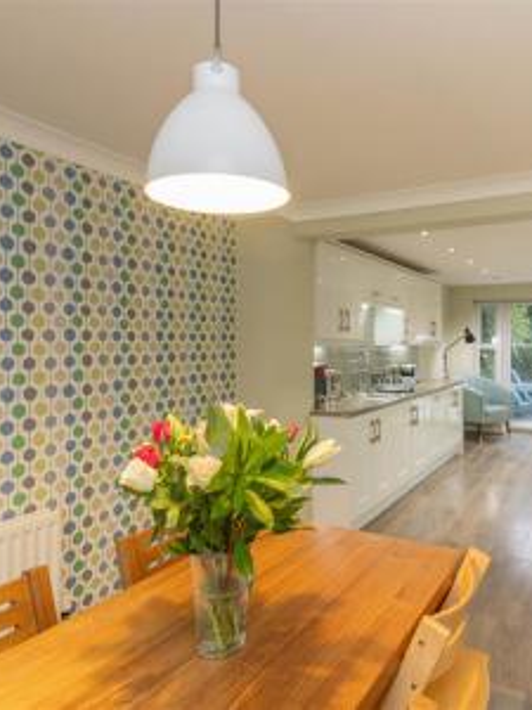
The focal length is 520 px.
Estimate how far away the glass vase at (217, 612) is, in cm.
116.2
